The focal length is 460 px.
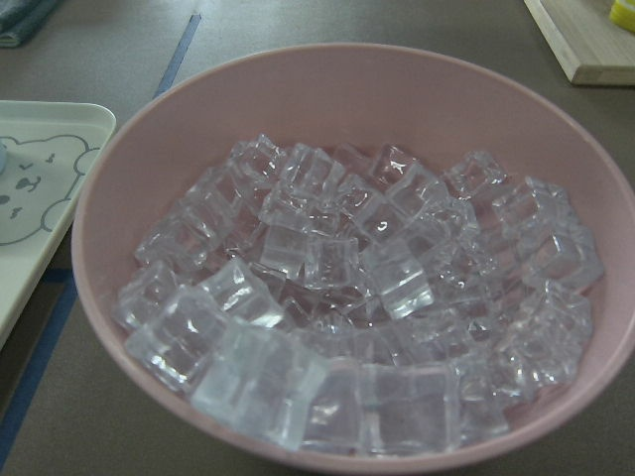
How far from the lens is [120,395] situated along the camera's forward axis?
0.216 metres

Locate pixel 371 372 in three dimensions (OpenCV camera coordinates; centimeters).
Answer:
(1.5, 3.8, 13.3)

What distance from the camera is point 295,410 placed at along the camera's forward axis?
0.115 m

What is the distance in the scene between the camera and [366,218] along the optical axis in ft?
0.747

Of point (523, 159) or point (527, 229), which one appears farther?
point (523, 159)

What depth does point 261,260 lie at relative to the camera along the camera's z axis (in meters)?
0.213

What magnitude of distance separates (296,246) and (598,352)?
125 millimetres

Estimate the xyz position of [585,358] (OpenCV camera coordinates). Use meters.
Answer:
(0.085, 0.038, 0.147)

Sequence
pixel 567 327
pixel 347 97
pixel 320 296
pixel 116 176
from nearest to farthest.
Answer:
1. pixel 567 327
2. pixel 116 176
3. pixel 320 296
4. pixel 347 97

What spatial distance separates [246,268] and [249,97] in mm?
105

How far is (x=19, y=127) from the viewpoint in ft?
1.124

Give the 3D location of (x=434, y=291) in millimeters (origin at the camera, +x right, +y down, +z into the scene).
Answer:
(49, 21, 196)

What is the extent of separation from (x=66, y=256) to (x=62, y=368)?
0.235ft

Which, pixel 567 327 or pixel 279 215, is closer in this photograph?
pixel 567 327

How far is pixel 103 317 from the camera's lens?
13.4 centimetres

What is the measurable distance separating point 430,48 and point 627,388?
0.325 metres

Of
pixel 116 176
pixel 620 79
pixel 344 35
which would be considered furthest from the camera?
pixel 344 35

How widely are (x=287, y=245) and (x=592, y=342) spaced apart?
0.127 meters

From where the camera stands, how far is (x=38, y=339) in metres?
0.234

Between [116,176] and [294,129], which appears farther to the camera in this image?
[294,129]

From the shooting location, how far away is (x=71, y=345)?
0.761 ft

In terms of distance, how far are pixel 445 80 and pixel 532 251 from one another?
9.7 cm

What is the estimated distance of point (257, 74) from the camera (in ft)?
0.759
